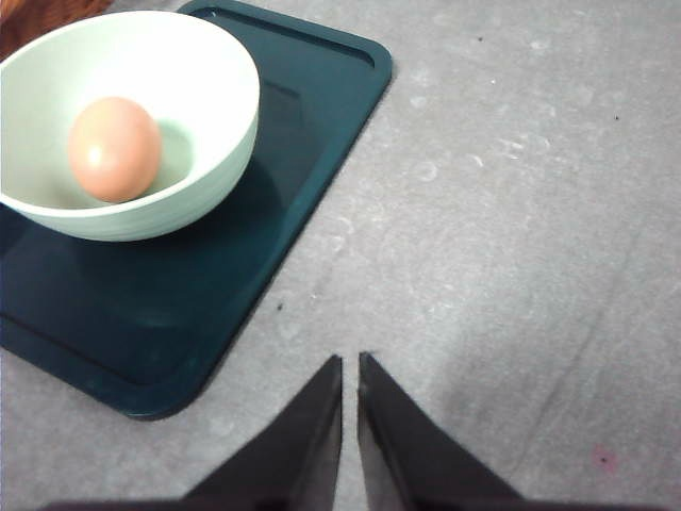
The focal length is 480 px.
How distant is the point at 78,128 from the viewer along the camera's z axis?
0.233 metres

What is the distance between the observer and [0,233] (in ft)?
0.845

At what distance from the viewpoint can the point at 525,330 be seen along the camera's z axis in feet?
0.764

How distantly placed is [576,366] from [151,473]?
193 mm

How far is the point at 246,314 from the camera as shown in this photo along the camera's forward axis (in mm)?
233

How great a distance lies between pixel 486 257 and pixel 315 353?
103 mm

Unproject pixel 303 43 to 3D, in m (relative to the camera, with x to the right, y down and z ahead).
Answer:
(-0.032, -0.147, 0.335)

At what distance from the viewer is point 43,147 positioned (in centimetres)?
23.7

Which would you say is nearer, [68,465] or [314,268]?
[68,465]

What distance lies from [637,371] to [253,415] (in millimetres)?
176

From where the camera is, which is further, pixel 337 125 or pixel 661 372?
pixel 337 125

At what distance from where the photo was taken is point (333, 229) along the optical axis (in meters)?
0.262

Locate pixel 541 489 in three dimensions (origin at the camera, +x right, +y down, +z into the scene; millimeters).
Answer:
(78, 96, 198)

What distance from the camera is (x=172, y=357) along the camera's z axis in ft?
0.731

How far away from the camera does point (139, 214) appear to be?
0.193 m

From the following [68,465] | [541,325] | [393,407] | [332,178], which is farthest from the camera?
[332,178]

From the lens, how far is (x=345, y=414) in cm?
21.3

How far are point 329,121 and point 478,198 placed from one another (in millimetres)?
102

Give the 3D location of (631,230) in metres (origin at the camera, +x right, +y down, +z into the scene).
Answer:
(0.152, -0.013, 0.261)

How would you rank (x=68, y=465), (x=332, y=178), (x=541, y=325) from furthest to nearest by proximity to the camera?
(x=332, y=178) → (x=541, y=325) → (x=68, y=465)

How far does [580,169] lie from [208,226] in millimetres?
215

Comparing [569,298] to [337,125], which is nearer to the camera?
[569,298]

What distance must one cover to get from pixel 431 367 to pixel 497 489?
0.157 m
